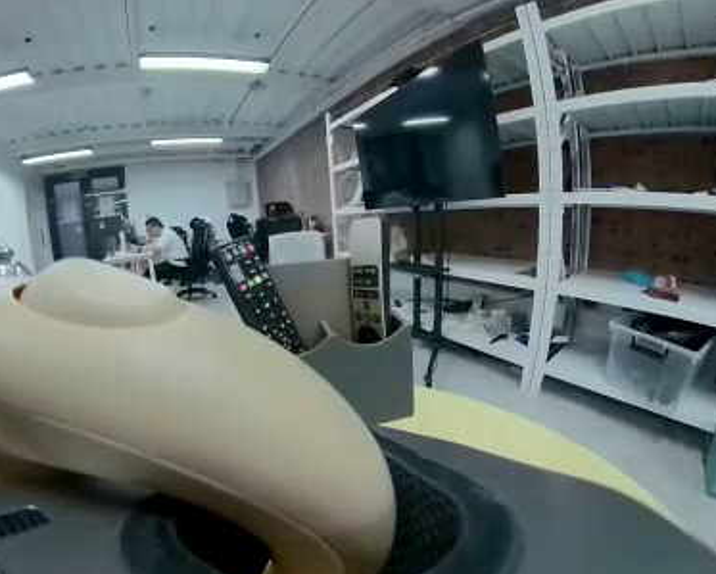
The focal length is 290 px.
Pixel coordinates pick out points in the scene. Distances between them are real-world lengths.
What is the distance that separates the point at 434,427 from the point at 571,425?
1364mm

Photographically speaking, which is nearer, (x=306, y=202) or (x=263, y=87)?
(x=263, y=87)

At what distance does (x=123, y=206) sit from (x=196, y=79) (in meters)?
3.079

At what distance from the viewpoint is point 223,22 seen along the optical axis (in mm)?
1869

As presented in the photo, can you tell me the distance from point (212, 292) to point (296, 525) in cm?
413.6

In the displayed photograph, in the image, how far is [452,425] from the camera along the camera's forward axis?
0.282m

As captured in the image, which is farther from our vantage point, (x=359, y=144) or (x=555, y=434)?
(x=359, y=144)

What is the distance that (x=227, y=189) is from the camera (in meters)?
5.039

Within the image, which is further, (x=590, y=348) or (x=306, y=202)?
(x=306, y=202)

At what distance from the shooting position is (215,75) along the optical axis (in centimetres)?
266.8

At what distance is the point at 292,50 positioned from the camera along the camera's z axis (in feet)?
8.436

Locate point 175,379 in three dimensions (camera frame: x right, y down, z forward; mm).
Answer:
(-43, 22, 59)

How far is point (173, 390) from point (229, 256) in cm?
20.3

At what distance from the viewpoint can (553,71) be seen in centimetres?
140.8

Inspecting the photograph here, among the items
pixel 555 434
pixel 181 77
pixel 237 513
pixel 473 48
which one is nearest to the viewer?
pixel 237 513

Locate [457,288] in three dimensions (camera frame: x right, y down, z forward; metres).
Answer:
(0.855, 0.017, 2.436)

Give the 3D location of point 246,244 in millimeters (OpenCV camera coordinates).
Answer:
(-105, -40, 260)

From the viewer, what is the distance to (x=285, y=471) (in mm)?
61

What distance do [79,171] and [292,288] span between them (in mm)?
6497

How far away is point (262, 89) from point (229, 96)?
1.235 m

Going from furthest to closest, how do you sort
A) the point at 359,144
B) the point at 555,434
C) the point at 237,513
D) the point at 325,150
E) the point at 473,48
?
1. the point at 325,150
2. the point at 359,144
3. the point at 473,48
4. the point at 555,434
5. the point at 237,513

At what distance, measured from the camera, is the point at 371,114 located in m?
1.804

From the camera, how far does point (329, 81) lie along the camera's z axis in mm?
3380
